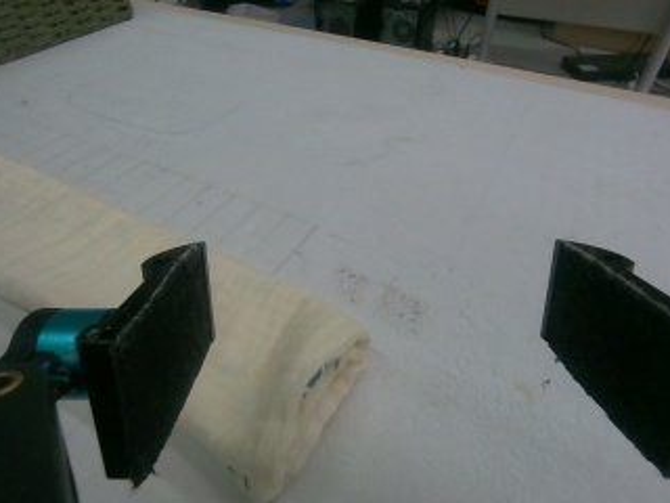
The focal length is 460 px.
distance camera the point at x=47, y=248 21.5 centimetres.
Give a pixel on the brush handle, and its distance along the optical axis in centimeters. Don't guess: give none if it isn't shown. none
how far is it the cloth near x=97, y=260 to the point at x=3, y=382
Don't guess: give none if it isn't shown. 15.7 centimetres.
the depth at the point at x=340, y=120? 34.8 centimetres.
